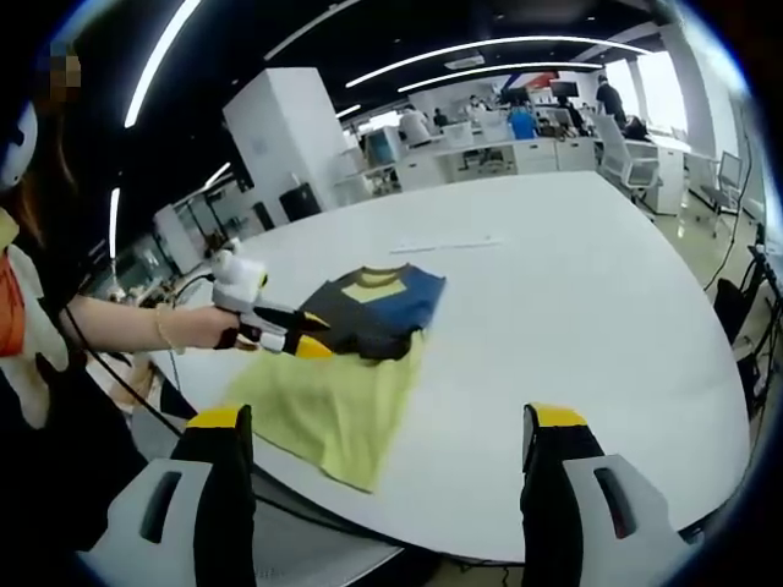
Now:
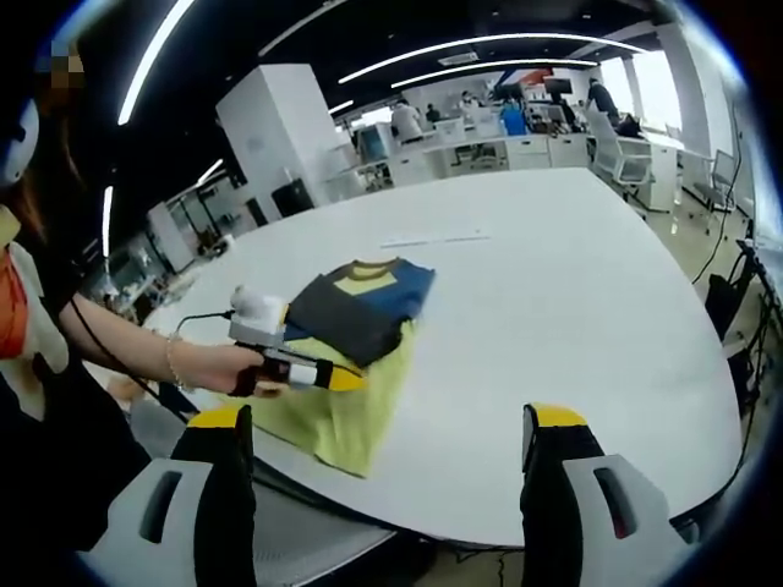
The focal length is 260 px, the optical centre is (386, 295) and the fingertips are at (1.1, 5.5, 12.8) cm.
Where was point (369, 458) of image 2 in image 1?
[377, 472]
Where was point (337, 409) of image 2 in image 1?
[343, 419]
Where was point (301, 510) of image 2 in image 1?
[308, 528]
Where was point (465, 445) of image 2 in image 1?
[473, 458]
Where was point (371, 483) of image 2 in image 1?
[378, 498]
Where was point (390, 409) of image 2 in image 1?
[398, 420]
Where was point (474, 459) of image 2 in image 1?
[481, 472]
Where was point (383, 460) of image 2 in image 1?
[390, 473]
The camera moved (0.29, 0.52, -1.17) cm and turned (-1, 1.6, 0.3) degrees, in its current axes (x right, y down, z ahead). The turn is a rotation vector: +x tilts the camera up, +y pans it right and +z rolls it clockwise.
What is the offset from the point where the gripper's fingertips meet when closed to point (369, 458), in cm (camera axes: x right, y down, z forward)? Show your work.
In image 1: (377, 472)
Lens distortion: too large to triangulate
Depth ≈ 26.0 cm
Right of the camera ≈ -1.9 cm
Down from the camera ≈ 19.1 cm
From the fingertips = (right, down, depth) − fingertips = (-1.9, 19.1, 26.0) − (1.1, 5.5, 12.8) = (-3.0, 13.6, 13.2) cm
Would closing now pinch that exact spot? no
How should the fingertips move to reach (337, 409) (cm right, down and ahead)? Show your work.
In image 1: (343, 419)
Lens distortion: small
Without the rotation = (343, 419) rotated by (1, -1.6, -0.3) degrees = (337, 414)
Shift in y = 414 − 409 = 5 px, too small to triangulate
Depth ≈ 32.9 cm
Right of the camera ≈ -6.8 cm
Down from the camera ≈ 15.7 cm
From the fingertips = (right, down, depth) − fingertips = (-6.8, 15.7, 32.9) − (1.1, 5.5, 12.8) = (-7.9, 10.2, 20.1) cm
Would closing now pinch that exact spot? no
